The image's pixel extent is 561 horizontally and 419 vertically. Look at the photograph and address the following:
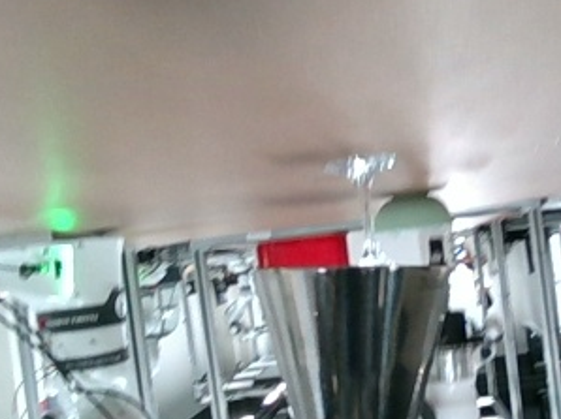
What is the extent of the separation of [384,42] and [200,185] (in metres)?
0.445

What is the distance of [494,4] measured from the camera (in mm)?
250

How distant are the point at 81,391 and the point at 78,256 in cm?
21.0

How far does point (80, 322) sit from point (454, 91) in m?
0.915

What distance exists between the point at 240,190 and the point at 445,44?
1.780 feet

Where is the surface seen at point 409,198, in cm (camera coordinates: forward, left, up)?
(115.2, -20.6, 1.8)

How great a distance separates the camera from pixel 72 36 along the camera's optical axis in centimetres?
25.0

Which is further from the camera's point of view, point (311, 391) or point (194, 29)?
point (194, 29)

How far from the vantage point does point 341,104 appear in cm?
39.6

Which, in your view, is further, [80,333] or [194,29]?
[80,333]

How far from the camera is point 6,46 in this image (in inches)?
10.09

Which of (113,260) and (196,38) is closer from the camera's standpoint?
(196,38)

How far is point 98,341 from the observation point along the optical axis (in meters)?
1.185

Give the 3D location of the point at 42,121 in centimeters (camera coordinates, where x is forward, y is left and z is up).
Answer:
(36.9, 11.0, 4.1)

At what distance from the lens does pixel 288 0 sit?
0.761ft

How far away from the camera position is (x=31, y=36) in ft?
0.812

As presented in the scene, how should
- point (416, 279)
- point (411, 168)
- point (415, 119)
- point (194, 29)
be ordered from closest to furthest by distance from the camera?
point (416, 279) < point (194, 29) < point (415, 119) < point (411, 168)

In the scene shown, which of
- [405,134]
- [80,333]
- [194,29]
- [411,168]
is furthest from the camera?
[80,333]

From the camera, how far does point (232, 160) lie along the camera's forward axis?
1.877 feet

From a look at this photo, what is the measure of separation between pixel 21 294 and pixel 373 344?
3.796 feet

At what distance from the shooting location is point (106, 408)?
1164 mm

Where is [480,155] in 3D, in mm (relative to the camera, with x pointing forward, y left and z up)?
(706, -198, 54)

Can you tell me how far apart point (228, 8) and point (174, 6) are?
0.055 ft
